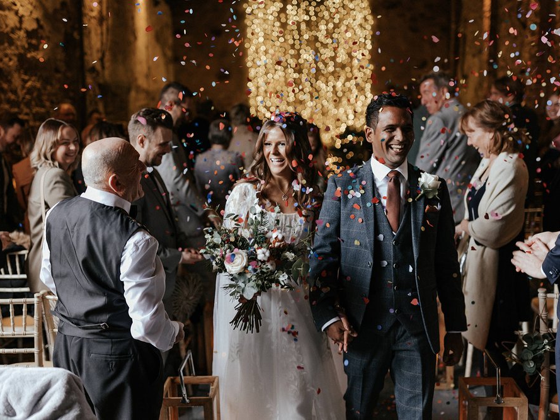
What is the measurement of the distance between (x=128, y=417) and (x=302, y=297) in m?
1.10

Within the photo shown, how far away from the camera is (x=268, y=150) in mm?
3052

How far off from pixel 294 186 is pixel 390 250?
0.80 meters

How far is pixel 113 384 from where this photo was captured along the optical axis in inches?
84.3

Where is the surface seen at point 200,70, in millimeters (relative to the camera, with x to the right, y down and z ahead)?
(-1383, -2405, 10051)

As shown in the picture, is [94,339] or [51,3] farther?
[51,3]

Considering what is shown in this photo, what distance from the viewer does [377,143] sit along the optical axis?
2369 mm

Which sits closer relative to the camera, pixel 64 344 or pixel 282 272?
pixel 64 344

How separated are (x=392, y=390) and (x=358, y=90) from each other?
6.64 meters

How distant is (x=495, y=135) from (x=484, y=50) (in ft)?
16.8

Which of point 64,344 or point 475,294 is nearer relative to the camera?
point 64,344

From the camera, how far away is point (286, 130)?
9.82 ft

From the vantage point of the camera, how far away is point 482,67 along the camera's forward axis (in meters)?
8.09

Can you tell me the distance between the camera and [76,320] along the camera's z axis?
7.12ft

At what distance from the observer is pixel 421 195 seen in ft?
7.57

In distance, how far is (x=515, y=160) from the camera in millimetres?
3442

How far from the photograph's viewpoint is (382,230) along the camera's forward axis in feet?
7.64

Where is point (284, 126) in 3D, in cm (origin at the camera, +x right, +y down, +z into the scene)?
(2, -43, 299)

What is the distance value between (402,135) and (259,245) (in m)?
0.83

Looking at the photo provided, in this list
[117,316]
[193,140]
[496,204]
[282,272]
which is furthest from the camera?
[193,140]

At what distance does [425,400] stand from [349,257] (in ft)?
2.07

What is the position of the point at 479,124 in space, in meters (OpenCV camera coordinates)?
(1.20, -0.51, 3.55)

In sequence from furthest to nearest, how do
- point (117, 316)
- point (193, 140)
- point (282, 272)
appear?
1. point (193, 140)
2. point (282, 272)
3. point (117, 316)
